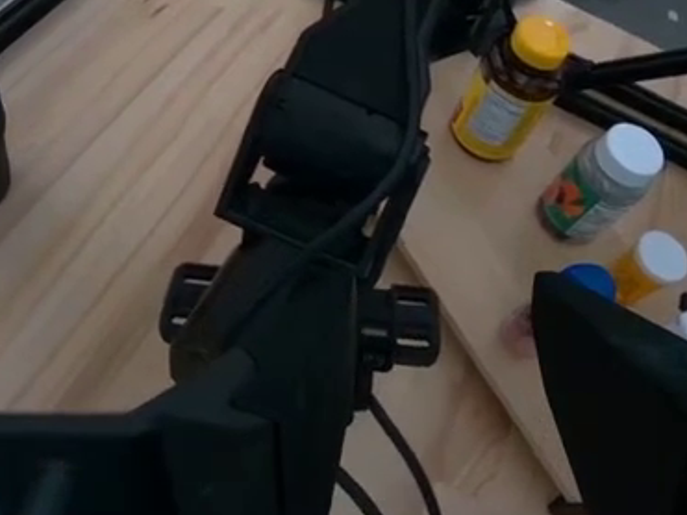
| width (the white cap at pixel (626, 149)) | 51 mm |
